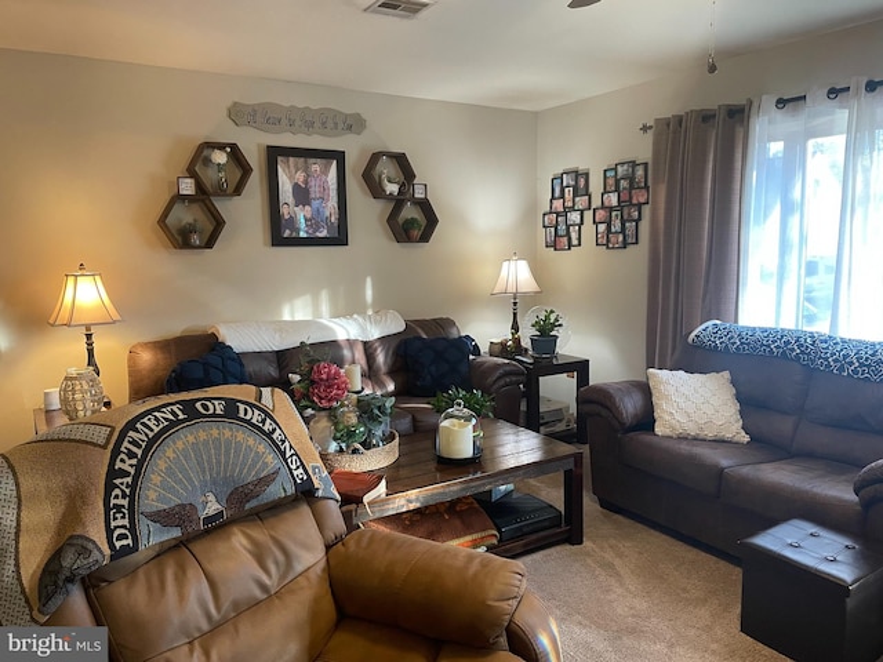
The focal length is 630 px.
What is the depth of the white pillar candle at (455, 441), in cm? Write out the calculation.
Edges: (455, 418), (455, 460)
Actual size ≈ 17.7 cm
Size in the image = 460 − 418 = 42 px
Distance = focal length × actual size / size in the image = 630 × 17.7 / 42 = 265.5 cm
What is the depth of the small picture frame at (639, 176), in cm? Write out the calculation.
Edges: (640, 162), (639, 188)
Actual size ≈ 17.9 cm
Size in the image = √((640 − 639)² + (188 − 162)²) = 26 px
Distance = focal length × actual size / size in the image = 630 × 17.9 / 26 = 433.7 cm
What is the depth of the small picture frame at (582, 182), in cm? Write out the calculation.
Edges: (582, 169), (583, 195)
Actual size ≈ 20.4 cm
Size in the image = √((583 − 582)² + (195 − 169)²) = 26 px
Distance = focal length × actual size / size in the image = 630 × 20.4 / 26 = 494.3 cm
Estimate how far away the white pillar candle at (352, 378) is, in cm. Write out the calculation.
Edges: (351, 363), (356, 393)
Actual size ≈ 13.5 cm
Size in the image = √((356 − 351)² + (393 − 363)²) = 30 px
Distance = focal length × actual size / size in the image = 630 × 13.5 / 30 = 283.5 cm
